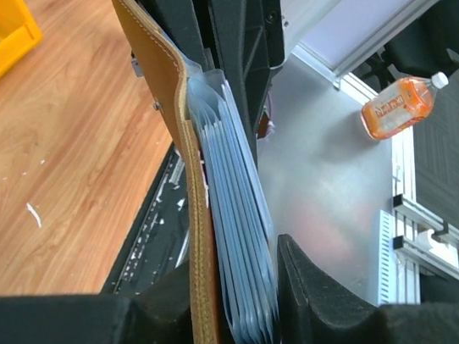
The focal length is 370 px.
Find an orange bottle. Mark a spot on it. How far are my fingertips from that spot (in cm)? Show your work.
Where the fingertips would meet: pixel (251, 225), depth ≈ 14.9 cm
Orange bottle: pixel (402, 104), depth ≈ 81.1 cm
Forward = object depth - fingertip depth = 81.1 - 14.9 = 66.2 cm
Right of the fingertips ≈ 33.4 cm
Down from the fingertips ≈ -18.6 cm
Distance = √(forward² + right² + down²) = √(66.2² + 33.4² + (-18.6)²) = 76.4 cm
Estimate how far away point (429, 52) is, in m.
2.286
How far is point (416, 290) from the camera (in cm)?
77.5
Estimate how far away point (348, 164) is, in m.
0.813
